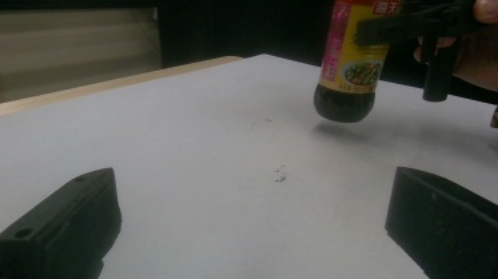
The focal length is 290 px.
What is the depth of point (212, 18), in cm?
120.6
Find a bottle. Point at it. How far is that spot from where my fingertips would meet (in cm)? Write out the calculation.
Where the fingertips would meet: pixel (249, 179), depth ≈ 11.4 cm
Bottle: pixel (353, 63), depth ≈ 28.5 cm
Ahead = object depth - fingertip depth = 28.5 - 11.4 = 17.1 cm
Right of the fingertips ≈ 11.8 cm
Down from the fingertips ≈ -10.4 cm
Total distance = √(ahead² + right² + down²) = √(17.1² + 11.8² + (-10.4)²) = 23.2 cm
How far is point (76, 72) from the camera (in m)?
1.498
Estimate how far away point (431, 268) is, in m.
0.073
